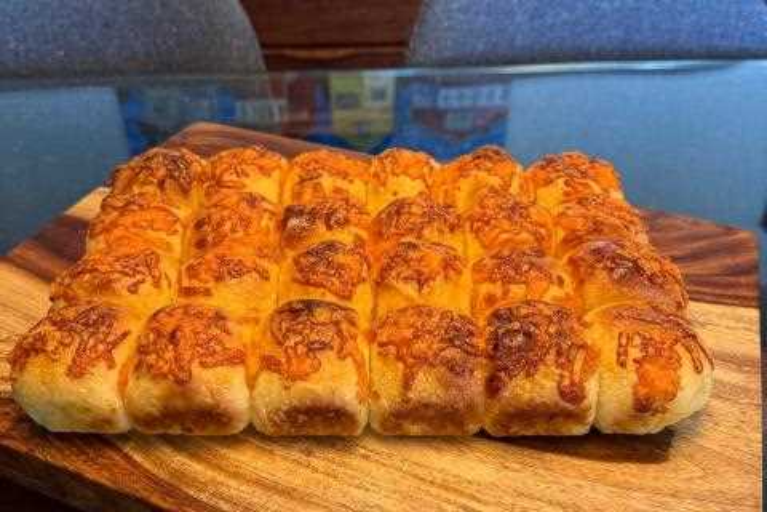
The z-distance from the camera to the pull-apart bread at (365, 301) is 64.9 centimetres.
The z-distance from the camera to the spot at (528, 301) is 63.1 centimetres.
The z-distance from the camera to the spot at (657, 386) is 60.2 centimetres.
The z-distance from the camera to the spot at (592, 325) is 62.5 centimetres.
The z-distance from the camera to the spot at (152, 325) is 61.6 centimetres.
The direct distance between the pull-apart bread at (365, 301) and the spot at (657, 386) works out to 14.9 centimetres.
